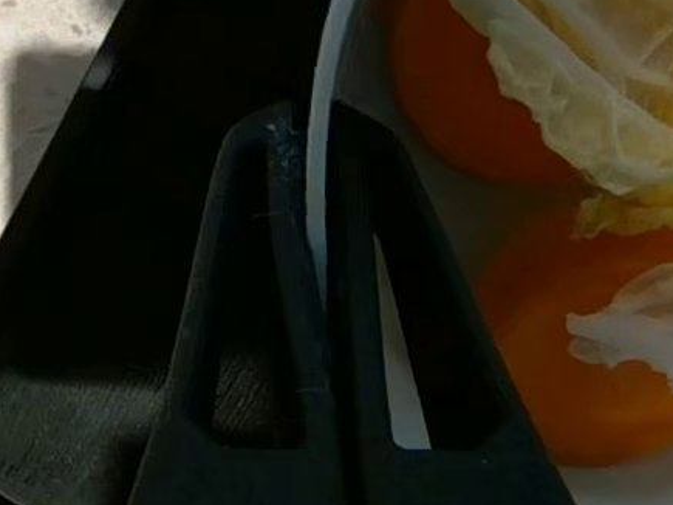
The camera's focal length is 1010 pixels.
camera to pixel (672, 251) distance pls
Round it.
14 cm.
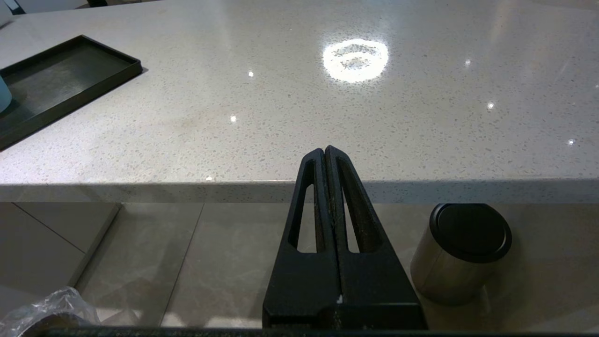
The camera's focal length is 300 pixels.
camera to pixel (361, 64) distance pls
Round it.
43 cm.
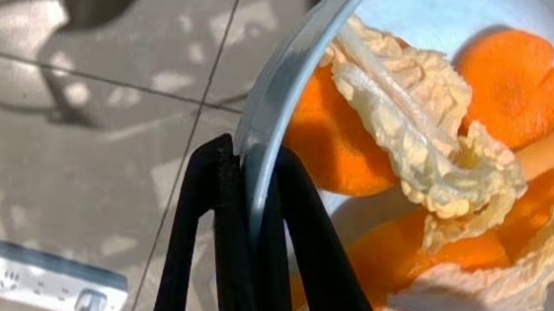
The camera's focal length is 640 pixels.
camera to pixel (144, 55) distance pls
Round it.
67 cm.
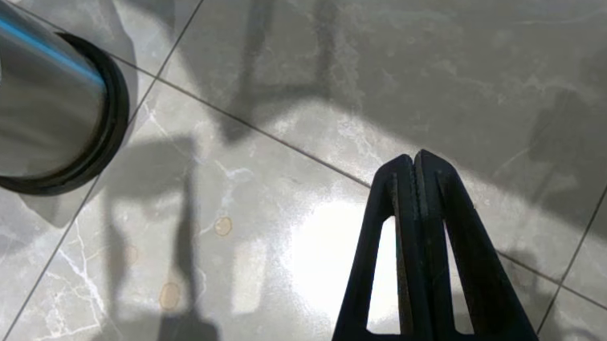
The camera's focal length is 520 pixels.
camera to pixel (177, 147) distance pls
Round it.
72 cm.
